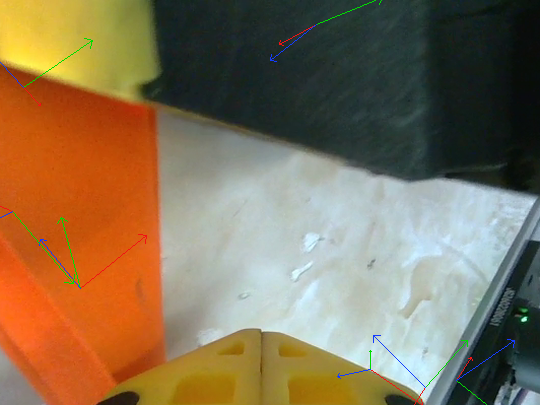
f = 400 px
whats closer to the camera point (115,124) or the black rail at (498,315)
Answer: point (115,124)
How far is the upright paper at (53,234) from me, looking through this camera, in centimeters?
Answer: 7.6 cm
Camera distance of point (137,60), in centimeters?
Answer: 4.2 cm
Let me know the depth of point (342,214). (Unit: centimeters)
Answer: 14.7 cm
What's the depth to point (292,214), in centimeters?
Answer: 12.7 cm
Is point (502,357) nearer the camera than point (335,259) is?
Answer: no
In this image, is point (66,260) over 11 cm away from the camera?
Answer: no
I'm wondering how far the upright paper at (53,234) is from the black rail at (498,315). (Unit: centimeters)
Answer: 32.3 cm
